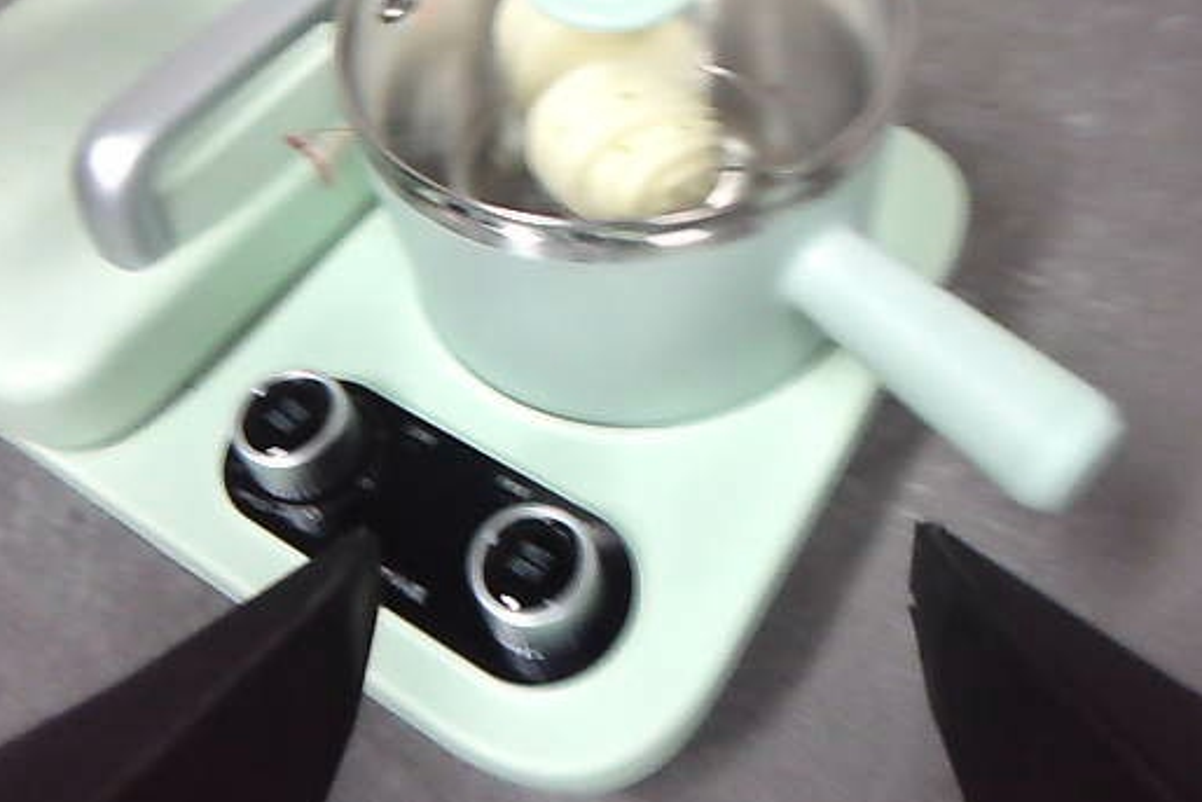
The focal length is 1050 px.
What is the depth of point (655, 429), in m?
0.315
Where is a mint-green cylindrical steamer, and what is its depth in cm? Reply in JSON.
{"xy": [620, 323], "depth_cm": 27.3}
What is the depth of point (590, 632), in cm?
27.2
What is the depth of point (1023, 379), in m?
0.240
